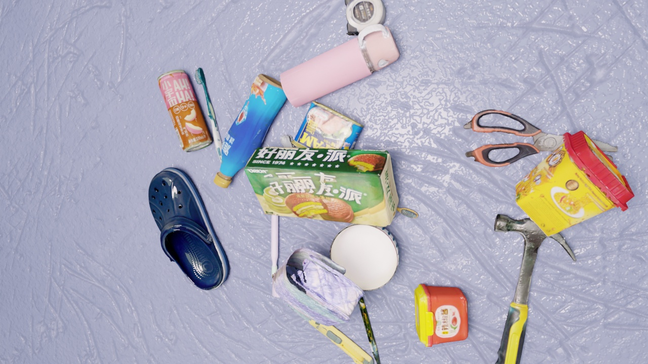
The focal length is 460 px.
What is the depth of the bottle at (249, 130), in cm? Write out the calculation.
Opposite edges: (276, 79), (220, 187)
Physical span across the view ~ 22.0 cm
Span in pixels = sqrt((276 - 220)**2 + (187 - 79)**2) = 122 px
Depth = focal length * physical span / span in pixels = 460 * 22.0 / 122 = 83.0 cm
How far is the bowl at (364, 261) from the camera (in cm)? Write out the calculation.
Opposite edges: (330, 256), (398, 256)
Physical span across the view ~ 11.8 cm
Span in pixels = 398 - 330 = 68 px
Depth = focal length * physical span / span in pixels = 460 * 11.8 / 68 = 79.8 cm
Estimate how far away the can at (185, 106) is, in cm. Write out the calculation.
Opposite edges: (169, 71), (199, 149)
Physical span across the view ~ 15.7 cm
Span in pixels = sqrt((199 - 169)**2 + (149 - 71)**2) = 84 px
Depth = focal length * physical span / span in pixels = 460 * 15.7 / 84 = 86.0 cm
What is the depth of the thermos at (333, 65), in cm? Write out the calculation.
Opposite edges: (285, 94), (393, 37)
Physical span across the view ~ 20.3 cm
Span in pixels = sqrt((393 - 285)**2 + (94 - 37)**2) = 122 px
Depth = focal length * physical span / span in pixels = 460 * 20.3 / 122 = 76.5 cm
